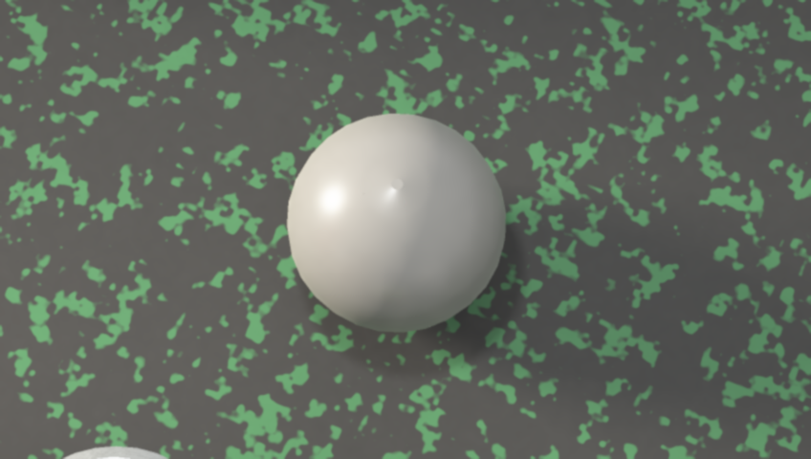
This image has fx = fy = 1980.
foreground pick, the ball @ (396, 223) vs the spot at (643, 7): The ball @ (396, 223).
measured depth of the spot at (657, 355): 677 millimetres.
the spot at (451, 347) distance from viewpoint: 677 millimetres.
